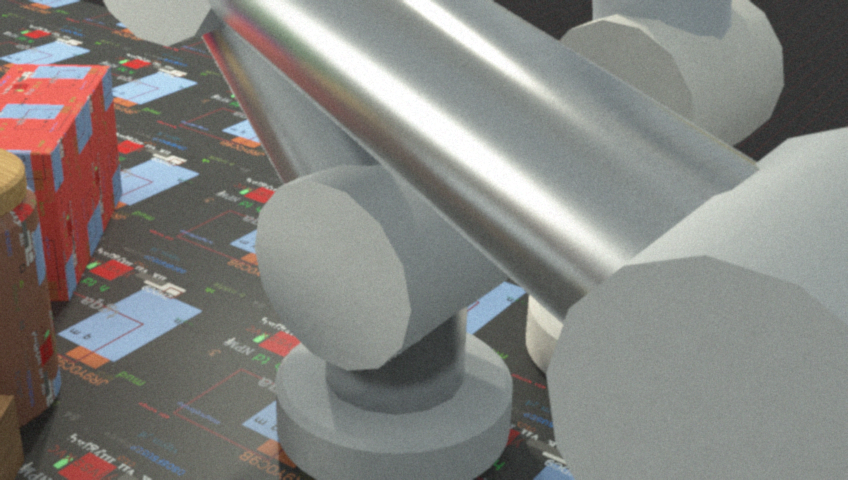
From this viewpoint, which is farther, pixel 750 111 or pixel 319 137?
pixel 750 111

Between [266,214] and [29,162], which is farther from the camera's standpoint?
[29,162]

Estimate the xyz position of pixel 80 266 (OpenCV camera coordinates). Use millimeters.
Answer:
(-227, 17, 762)

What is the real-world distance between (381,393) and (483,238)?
0.737 feet

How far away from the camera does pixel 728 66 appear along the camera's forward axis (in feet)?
1.926

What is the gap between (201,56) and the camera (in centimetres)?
117.3

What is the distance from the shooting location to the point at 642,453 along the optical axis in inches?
11.39

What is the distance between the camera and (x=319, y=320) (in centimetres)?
55.4

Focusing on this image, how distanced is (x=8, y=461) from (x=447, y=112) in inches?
12.90

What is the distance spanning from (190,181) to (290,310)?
0.368m

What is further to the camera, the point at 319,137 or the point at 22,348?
the point at 22,348

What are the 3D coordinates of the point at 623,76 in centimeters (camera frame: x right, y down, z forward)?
(10.0, -8.2, 58.0)

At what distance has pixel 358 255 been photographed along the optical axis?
1.712 feet

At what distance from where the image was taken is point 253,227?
0.837 metres

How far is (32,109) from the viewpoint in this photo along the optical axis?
2.466ft

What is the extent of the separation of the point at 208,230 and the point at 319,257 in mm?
312

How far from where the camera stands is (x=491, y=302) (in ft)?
2.468

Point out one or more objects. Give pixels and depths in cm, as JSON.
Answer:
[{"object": "box", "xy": [64, 159], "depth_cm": 71.9}]
